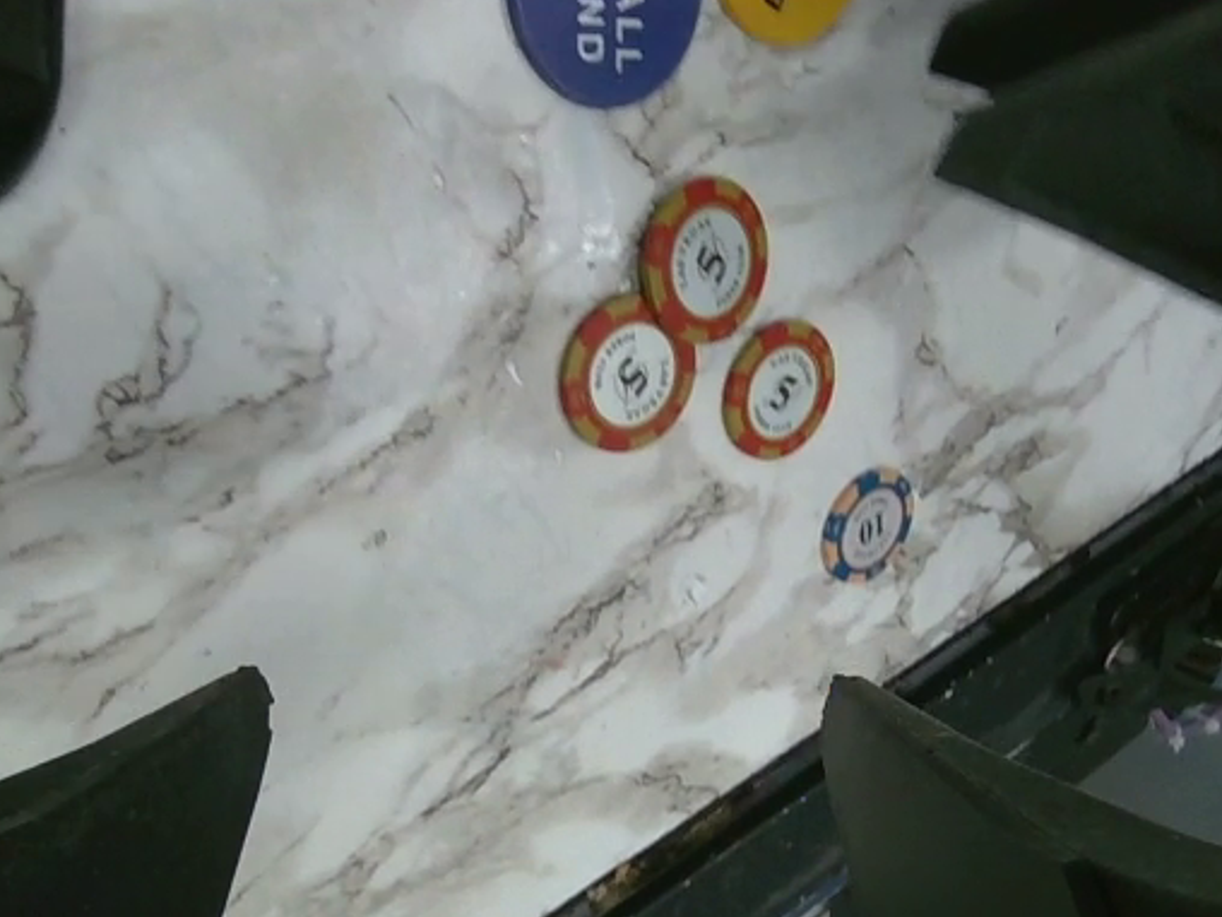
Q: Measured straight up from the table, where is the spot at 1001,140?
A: 8.4cm.
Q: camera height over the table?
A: 19.7cm.
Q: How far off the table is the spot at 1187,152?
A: 10.6cm.
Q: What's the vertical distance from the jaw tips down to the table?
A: 8.8cm.
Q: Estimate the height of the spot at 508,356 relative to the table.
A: 0.0cm.
